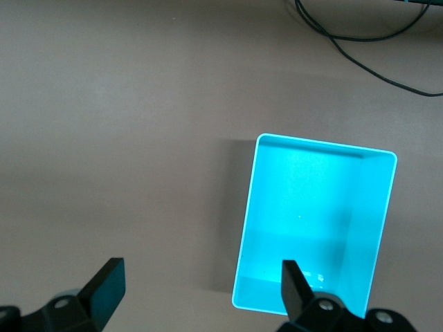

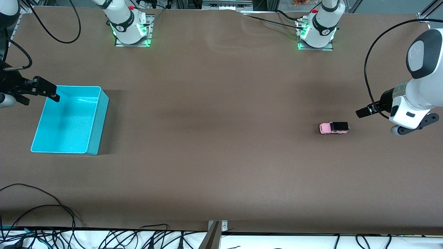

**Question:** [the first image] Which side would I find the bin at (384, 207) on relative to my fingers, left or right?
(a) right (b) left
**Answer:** a

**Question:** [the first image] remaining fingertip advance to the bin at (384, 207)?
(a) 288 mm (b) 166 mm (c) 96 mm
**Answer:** a

